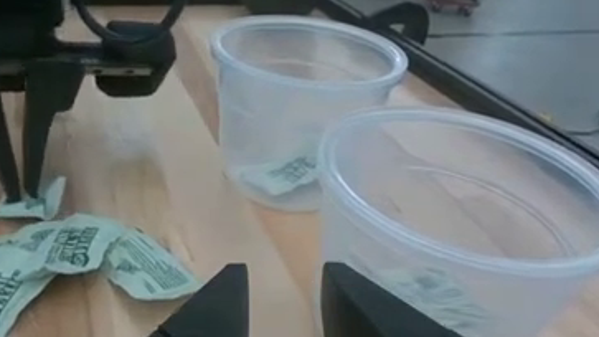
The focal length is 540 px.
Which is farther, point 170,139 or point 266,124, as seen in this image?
point 170,139

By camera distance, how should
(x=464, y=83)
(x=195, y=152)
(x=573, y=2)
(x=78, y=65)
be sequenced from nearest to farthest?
(x=78, y=65) → (x=195, y=152) → (x=464, y=83) → (x=573, y=2)

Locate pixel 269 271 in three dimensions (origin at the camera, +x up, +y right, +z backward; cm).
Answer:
(-5.2, -1.5, -27.2)

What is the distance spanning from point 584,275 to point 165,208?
20.9 cm

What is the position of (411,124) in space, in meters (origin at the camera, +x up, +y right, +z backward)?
(0.019, 0.048, -0.243)

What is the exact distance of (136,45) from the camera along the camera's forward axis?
315mm

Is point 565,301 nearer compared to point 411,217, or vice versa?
point 565,301

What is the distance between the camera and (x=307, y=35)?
1.124 ft

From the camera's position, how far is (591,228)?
8.15 inches

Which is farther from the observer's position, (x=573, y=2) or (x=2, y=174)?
(x=573, y=2)

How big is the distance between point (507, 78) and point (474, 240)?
10.083ft

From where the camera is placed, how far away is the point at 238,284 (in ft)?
0.307

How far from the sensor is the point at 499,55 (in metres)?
3.410

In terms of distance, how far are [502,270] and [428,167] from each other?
0.096 meters

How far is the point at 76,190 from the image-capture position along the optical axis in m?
0.304

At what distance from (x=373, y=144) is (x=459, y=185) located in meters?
0.049

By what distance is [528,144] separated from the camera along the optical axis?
23.7cm

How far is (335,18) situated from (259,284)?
47.7 centimetres

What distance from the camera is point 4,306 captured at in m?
0.221

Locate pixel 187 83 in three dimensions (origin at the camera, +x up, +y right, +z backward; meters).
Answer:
(0.072, -0.096, -0.457)

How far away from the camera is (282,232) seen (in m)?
0.302

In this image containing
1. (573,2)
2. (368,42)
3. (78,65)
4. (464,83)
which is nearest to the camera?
(78,65)

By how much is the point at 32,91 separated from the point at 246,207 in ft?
0.447
